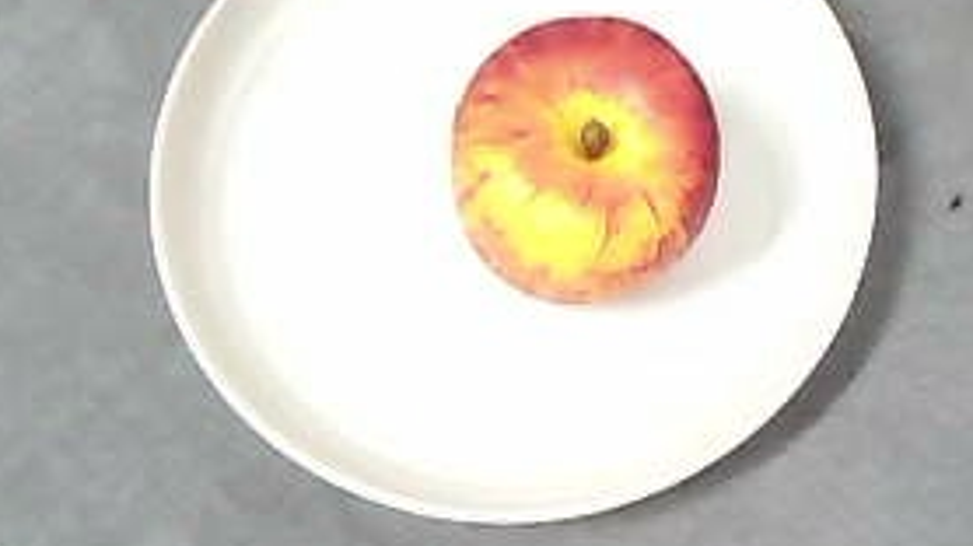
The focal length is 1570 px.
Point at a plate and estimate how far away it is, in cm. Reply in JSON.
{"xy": [348, 323], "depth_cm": 44.6}
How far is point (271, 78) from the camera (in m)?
0.47
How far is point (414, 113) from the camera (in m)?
0.46
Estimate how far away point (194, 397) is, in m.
0.45
